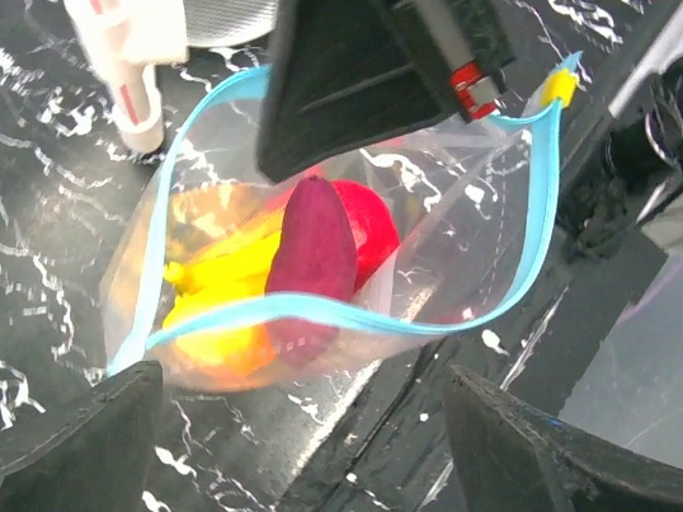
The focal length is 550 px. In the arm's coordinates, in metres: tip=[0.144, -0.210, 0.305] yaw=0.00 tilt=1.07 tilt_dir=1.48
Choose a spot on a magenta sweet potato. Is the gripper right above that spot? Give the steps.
Magenta sweet potato: at (312, 222)
Spot straight below the gripper: (242, 398)
Gap right in the picture ≈ 0.024 m
Gap up in the picture ≈ 0.085 m
Picture right, in the arm's axes = (cos(yaw), sin(yaw)) = (cos(0.00), sin(0.00)) = (1.000, 0.000)
Picture up, in the arm's axes = (-sin(yaw), cos(yaw)) = (0.000, 1.000)
Move = gap right × picture right + gap up × picture up = 0.024 × (1.000, 0.000) + 0.085 × (0.000, 1.000) = (0.024, 0.085) m
Goal = tip + move = (0.144, -0.210) + (0.024, 0.085) = (0.168, -0.125) m
Length of the move = √(0.024² + 0.085²) = 0.088 m
Lined up (within 0.02 m)? 0.088 ≥ 0.02, so no
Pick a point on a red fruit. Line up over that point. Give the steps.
Red fruit: at (376, 235)
Spot straight below the gripper: (242, 398)
Gap right in the picture ≈ 0.078 m
Gap up in the picture ≈ 0.102 m
Picture right, in the arm's axes = (cos(yaw), sin(yaw)) = (cos(0.00), sin(0.00)) = (1.000, 0.000)
Picture up, in the arm's axes = (-sin(yaw), cos(yaw)) = (0.000, 1.000)
Move = gap right × picture right + gap up × picture up = 0.078 × (1.000, 0.000) + 0.102 × (0.000, 1.000) = (0.078, 0.102) m
Goal = tip + move = (0.144, -0.210) + (0.078, 0.102) = (0.222, -0.108) m
Length of the move = √(0.078² + 0.102²) = 0.128 m
Lined up before the move (within 0.02 m)? 0.128 ≥ 0.02, so no
